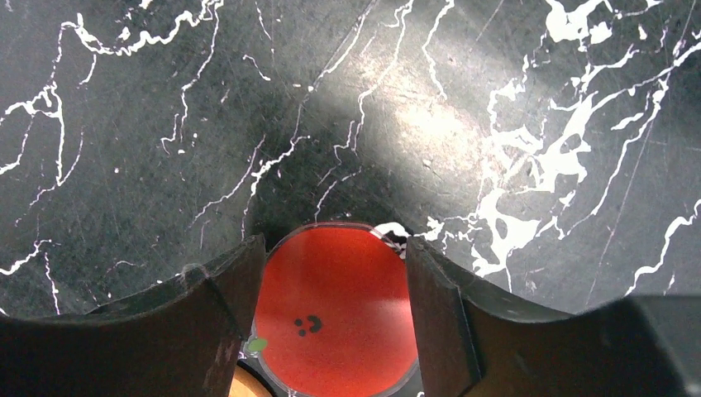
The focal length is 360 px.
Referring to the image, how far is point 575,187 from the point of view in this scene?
0.146m

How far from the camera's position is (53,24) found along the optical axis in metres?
0.137

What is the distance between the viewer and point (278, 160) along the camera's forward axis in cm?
14.7

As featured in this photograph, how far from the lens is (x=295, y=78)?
140mm

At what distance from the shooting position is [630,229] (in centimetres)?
14.9

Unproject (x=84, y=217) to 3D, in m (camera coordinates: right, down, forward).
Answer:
(-0.116, 0.007, 0.154)

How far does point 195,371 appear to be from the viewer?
0.082 m

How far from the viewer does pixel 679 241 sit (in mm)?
150

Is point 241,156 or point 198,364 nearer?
point 198,364

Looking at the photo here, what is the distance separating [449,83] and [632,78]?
0.071m

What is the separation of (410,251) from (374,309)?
0.035 metres

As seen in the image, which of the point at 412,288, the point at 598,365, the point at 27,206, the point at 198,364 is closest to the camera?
the point at 598,365

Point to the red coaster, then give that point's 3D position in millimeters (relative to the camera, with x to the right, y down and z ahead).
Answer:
(335, 311), at (-7, 47, 155)

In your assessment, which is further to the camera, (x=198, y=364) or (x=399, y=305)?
(x=399, y=305)

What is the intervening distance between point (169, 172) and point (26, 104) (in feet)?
0.205

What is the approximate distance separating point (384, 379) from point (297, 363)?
0.041 metres

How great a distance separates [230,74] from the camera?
14.0 cm

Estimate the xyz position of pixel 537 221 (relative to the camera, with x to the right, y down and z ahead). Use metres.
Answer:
(0.078, 0.008, 0.150)
